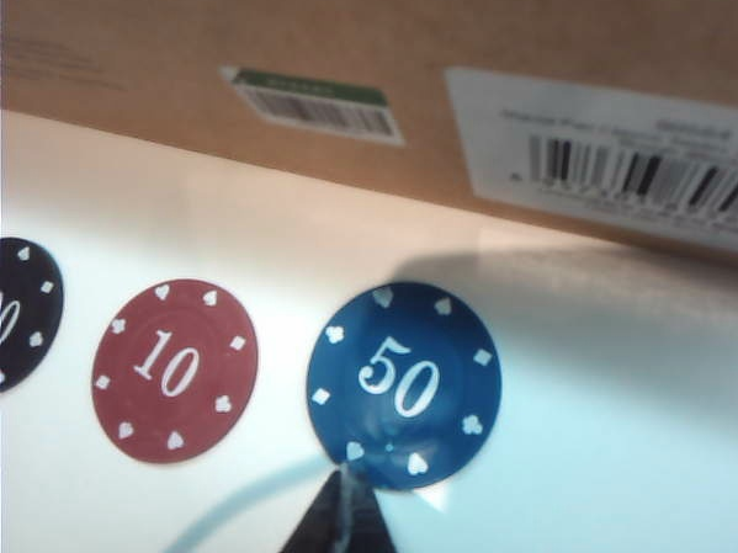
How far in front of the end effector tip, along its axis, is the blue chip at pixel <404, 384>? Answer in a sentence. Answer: The along-axis distance from the fingertips to the blue chip at pixel <404, 384> works out to 0.017 meters.
